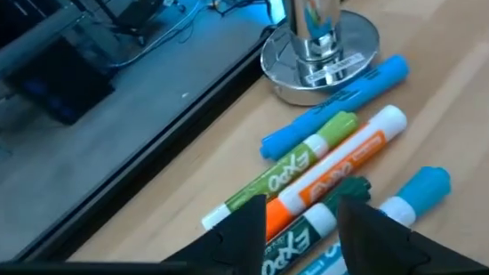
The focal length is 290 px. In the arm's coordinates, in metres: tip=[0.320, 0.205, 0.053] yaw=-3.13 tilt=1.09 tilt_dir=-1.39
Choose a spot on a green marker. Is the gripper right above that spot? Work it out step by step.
Green marker: at (313, 226)
Going straight down, the gripper lands at: (326, 254)
Gap right in the image: about -0.005 m
Gap up in the image: about 0.016 m
Image right, in the arm's axes = (cos(yaw), sin(yaw)) = (cos(-3.13), sin(-3.13)) = (-1.000, -0.012)
Image up, in the arm's axes = (-sin(yaw), cos(yaw)) = (0.012, -1.000)
Move = gap right * image right + gap up * image up = -0.005 * (-1.000, -0.012) + 0.016 * (0.012, -1.000) = (0.005, -0.016) m
Target = tip + move = (0.320, 0.205) + (0.005, -0.016) = (0.325, 0.189) m
Distance to move = sqrt(0.005^2 + (-0.016)^2) = 0.017 m
Lined up (within 0.02 m)? 0.017 < 0.02, so yes
